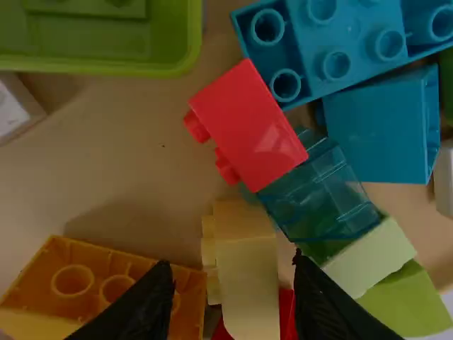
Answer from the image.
**Question:** If the orange block at x=93, y=268 is the target, which direction of camera turn would worsen the aim, left or right?
**Answer:** Right.

**Question:** In a selfie-style mirrored version of this photo, is the orange block at x=93, y=268 on the right side?
**Answer:** Yes.

**Question:** Suppose I rotate this shot 90° clockwise to make it portrait. Will the green block at x=368, y=258 sit higher or lower in the frame than the pale block at x=248, y=283?
**Answer:** Lower.

**Question:** Reading the image from its left edge, does the green block at x=368, y=258 come later than the pale block at x=248, y=283?
**Answer:** Yes.

